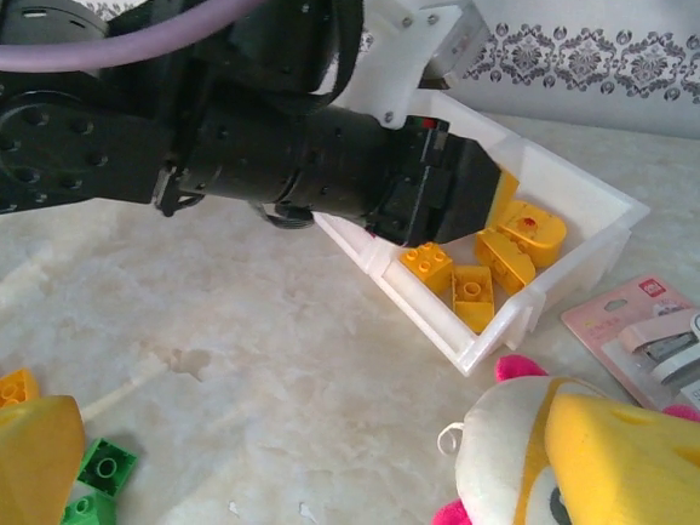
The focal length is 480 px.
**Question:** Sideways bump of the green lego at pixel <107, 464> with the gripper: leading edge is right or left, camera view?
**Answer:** left

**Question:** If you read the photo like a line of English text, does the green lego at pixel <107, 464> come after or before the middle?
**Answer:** before

